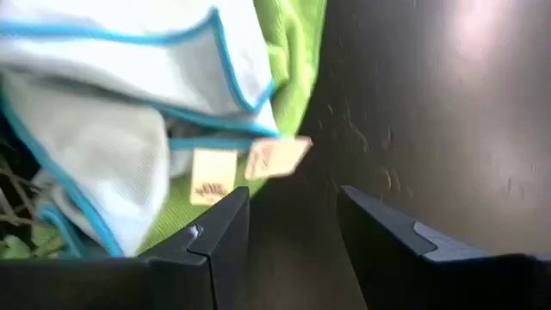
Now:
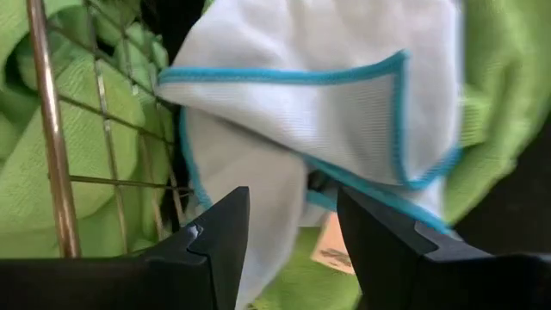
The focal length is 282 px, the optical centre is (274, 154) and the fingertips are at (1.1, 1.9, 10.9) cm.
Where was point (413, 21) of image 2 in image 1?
out of view
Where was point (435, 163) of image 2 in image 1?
[261, 92]
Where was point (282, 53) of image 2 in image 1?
[113, 19]
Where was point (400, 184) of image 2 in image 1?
[244, 112]
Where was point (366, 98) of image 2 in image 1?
[197, 49]
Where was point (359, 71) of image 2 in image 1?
[186, 30]
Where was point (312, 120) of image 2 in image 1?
[157, 74]
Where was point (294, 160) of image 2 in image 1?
[150, 112]
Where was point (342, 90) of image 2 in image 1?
[176, 46]
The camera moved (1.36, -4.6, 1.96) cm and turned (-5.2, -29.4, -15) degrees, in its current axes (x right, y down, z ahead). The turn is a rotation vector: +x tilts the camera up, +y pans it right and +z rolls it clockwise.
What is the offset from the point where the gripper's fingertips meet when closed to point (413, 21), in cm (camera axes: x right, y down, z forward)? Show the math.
In image 1: out of view, so can't triangulate
Depth by eye ≈ 14.2 cm
Right of the camera = (x − centre x) × depth / focal length = (413 − 274) × 14.2 / 282 = 7.0 cm
Down from the camera = (y − centre y) × depth / focal length = (21 − 154) × 14.2 / 282 = -6.7 cm
From the fingertips = (right, down, depth) − fingertips = (7.0, -6.7, 14.2) − (1.1, 1.9, 10.9) = (5.9, -8.6, 3.3) cm
Is that point where the fingertips would close? no
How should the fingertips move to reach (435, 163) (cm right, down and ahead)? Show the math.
In image 1: (261, 92)
Lens distortion: small
Corrected for the turn = (261, 92) rotated by (5.2, 29.4, 15) degrees = (441, 74)
Disparity in y = 74 − 163 = -89 px
Pixels from centre = 74 − 154 = -80 px
Depth = (focal length × move down − pixels from centre × move ahead) / disparity = (282 × (-4.6) − (-80) × 1.96) / (-89) = (-1297.2 − (-156.8)) / (-89) = -1140.4 / (-89) = 12.8 cm
Right of the camera = (x − centre x) × depth / focal length = (435 − 274) × 12.8 / 282 = 7.3 cm
Down from the camera = (y − centre y) × depth / focal length = (163 − 154) × 12.8 / 282 = 0.4 cm
From the fingertips = (right, down, depth) − fingertips = (7.3, 0.4, 12.8) − (1.1, 1.9, 10.9) = (6.2, -1.5, 1.9) cm
Is that point where the fingertips would close? no
